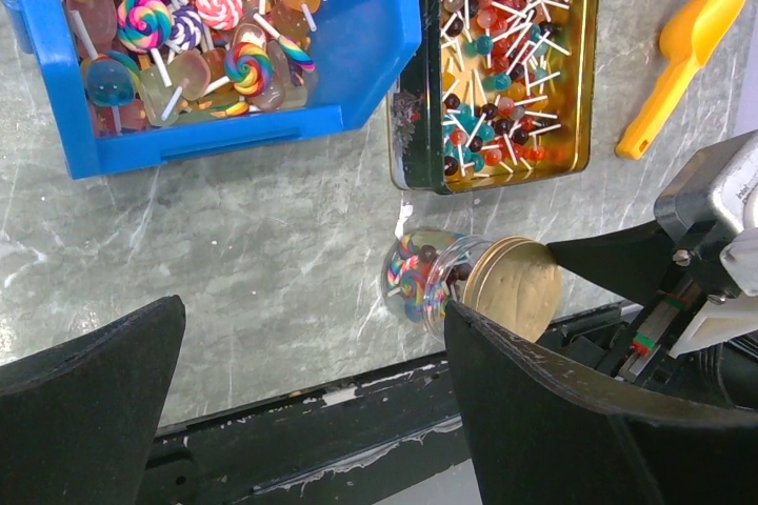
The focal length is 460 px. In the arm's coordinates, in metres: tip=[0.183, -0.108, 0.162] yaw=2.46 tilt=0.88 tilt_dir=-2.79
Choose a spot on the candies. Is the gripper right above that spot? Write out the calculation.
Candies: at (233, 58)
Where the gripper would land: (189, 247)
Error right in the picture ≈ 0.016 m
Error up in the picture ≈ 0.104 m
Picture right, in the arm's axes = (cos(yaw), sin(yaw)) = (cos(2.46), sin(2.46)) = (-0.777, 0.630)
Picture up, in the arm's axes = (-sin(yaw), cos(yaw)) = (-0.630, -0.777)
Move = error right × picture right + error up × picture up = 0.016 × (-0.777, 0.630) + 0.104 × (-0.630, -0.777) = (-0.078, -0.071) m
Goal = tip + move = (0.183, -0.108) + (-0.078, -0.071) = (0.105, -0.179) m
Distance to move = √((-0.078)² + (-0.071)²) = 0.105 m
Lined up (within 0.02 m)? 0.105 ≥ 0.02, so no
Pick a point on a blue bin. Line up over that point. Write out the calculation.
Blue bin: at (201, 142)
Where the gripper would land: (189, 247)
Error right in the picture ≈ -0.007 m (measured parallel to the ground, though from here the point appears right of the landing spot)
Error up in the picture ≈ 0.059 m
Picture right, in the arm's axes = (cos(yaw), sin(yaw)) = (cos(2.46), sin(2.46)) = (-0.777, 0.630)
Picture up, in the arm's axes = (-sin(yaw), cos(yaw)) = (-0.630, -0.777)
Move = error right × picture right + error up × picture up = -0.007 × (-0.777, 0.630) + 0.059 × (-0.630, -0.777) = (-0.032, -0.050) m
Goal = tip + move = (0.183, -0.108) + (-0.032, -0.050) = (0.151, -0.158) m
Distance to move = √((-0.032)² + (-0.050)²) = 0.059 m
Lined up before the move (within 0.02 m)? 0.059 ≥ 0.02, so no
